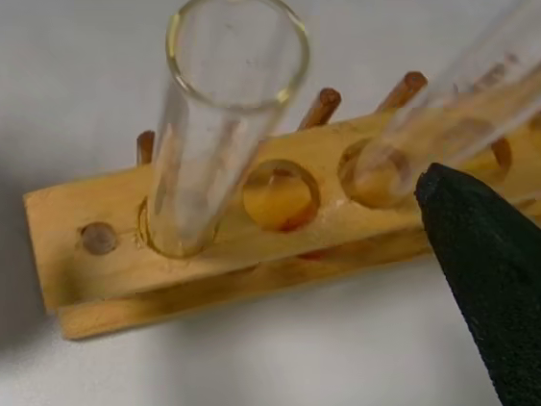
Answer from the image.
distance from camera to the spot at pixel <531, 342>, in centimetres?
9.8 centimeters.
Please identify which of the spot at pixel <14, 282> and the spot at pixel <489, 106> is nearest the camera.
The spot at pixel <489, 106>.
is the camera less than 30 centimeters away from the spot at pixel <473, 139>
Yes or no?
Yes.
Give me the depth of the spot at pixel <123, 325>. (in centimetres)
23.3 centimeters.
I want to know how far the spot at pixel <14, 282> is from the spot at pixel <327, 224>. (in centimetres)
13.5 centimeters.
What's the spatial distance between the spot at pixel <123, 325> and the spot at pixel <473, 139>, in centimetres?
14.1 centimeters.
